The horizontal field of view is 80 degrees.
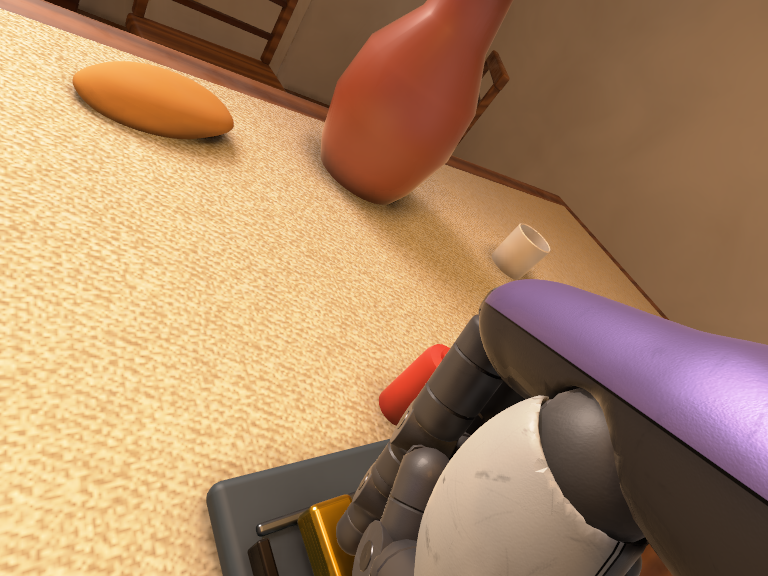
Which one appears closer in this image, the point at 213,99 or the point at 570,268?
the point at 213,99

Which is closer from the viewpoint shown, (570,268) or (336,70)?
(570,268)

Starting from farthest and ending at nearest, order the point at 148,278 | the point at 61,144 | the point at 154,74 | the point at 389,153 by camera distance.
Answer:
the point at 389,153
the point at 154,74
the point at 61,144
the point at 148,278

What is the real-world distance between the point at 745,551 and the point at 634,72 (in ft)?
7.387

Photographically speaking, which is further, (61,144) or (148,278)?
(61,144)

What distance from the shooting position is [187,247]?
1.495ft

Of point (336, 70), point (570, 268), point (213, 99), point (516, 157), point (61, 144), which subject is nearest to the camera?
point (61, 144)

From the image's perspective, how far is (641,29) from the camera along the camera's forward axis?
1873 millimetres

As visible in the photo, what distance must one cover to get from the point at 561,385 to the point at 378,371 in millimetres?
368

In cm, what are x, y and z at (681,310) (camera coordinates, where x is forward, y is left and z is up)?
(172.9, -111.6, -8.4)

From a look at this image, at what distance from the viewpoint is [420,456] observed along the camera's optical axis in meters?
0.209

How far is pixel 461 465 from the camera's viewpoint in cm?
13.2

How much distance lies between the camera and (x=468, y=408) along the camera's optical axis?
0.223 metres

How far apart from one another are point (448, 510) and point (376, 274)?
0.494m

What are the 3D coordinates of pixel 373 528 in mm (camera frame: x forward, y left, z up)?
(206, 5, -108)

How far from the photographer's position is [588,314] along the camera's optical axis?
14.2cm

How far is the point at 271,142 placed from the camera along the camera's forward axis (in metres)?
0.691

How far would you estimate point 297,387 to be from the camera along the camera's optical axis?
0.419 meters

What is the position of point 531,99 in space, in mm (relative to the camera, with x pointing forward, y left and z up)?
(2224, -712, 910)

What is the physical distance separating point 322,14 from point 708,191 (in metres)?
2.104

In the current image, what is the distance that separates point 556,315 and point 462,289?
1.886 ft

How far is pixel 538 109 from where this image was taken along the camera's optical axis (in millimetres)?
2195

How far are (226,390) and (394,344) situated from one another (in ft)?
0.706
